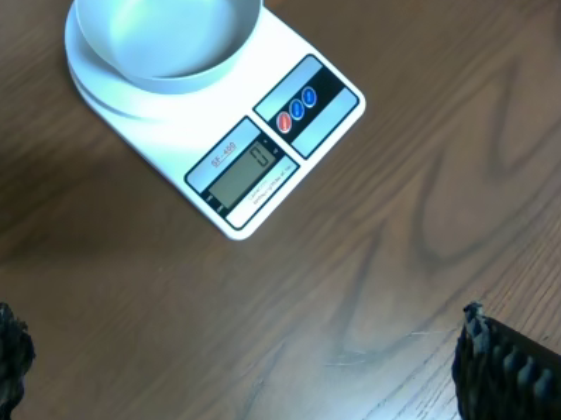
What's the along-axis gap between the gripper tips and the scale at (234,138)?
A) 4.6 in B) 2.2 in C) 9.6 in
C
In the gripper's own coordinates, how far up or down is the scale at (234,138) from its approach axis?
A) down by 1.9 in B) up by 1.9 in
A
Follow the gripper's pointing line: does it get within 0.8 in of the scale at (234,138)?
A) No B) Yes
A
